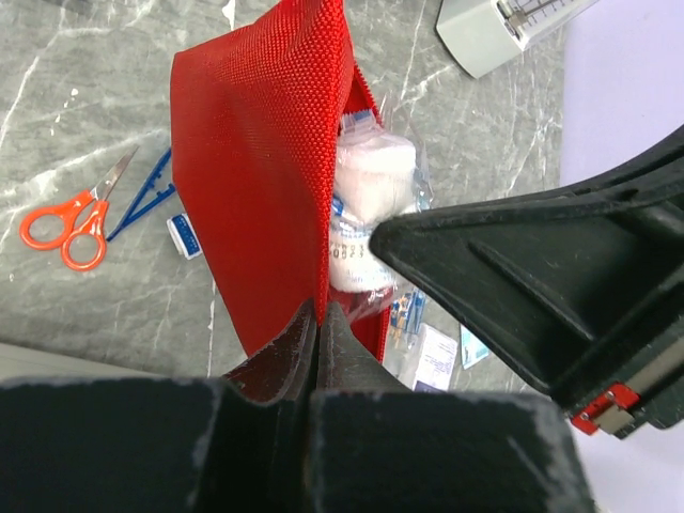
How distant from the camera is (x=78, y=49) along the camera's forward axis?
261mm

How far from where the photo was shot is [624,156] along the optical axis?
66.6 centimetres

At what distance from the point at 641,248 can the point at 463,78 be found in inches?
18.11

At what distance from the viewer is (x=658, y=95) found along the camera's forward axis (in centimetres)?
63.5

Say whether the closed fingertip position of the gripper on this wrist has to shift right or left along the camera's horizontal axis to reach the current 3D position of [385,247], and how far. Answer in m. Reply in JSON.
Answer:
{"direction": "right", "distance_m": 0.022}

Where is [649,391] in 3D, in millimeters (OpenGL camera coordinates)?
(88, -38, -118)

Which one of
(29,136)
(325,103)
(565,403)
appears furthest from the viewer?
(29,136)

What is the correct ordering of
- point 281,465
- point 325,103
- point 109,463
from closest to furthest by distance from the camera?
point 109,463, point 281,465, point 325,103

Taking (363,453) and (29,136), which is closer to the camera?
(363,453)

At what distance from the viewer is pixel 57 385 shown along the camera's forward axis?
0.112 ft

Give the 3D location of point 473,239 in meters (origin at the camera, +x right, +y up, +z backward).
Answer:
(0.045, 0.007, -0.141)

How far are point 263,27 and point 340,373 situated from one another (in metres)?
0.105

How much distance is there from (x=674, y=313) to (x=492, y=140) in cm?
50.2

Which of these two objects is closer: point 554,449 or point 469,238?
point 554,449

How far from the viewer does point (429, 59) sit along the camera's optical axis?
478 millimetres

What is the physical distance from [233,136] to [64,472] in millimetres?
132

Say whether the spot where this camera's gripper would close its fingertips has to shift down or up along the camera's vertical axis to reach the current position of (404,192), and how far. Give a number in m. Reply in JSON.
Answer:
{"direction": "up", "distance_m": 0.040}

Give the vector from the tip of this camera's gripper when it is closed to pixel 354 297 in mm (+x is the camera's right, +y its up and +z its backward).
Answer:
(11, 3, -11)

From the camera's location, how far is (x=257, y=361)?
0.089m

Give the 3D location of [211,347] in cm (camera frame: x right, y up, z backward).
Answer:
(-10.0, -6.8, -32.1)

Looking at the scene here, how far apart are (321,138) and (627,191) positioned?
0.091m

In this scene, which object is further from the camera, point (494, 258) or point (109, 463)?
point (494, 258)

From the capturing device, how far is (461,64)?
1.665ft

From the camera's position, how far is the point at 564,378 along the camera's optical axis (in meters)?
0.134

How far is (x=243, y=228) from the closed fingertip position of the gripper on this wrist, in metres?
0.048

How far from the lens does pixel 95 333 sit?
271 millimetres
